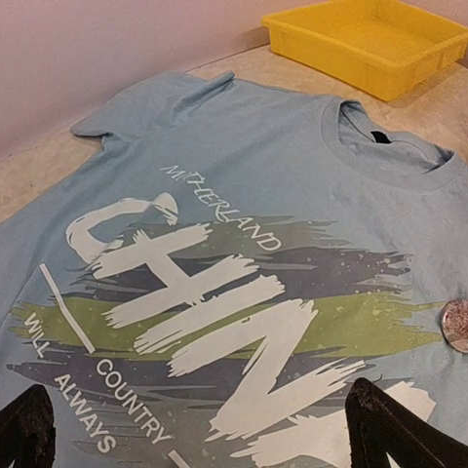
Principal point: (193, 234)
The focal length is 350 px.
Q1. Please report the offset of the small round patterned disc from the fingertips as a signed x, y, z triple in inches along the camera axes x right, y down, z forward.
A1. (7.6, 0.5, 3.7)

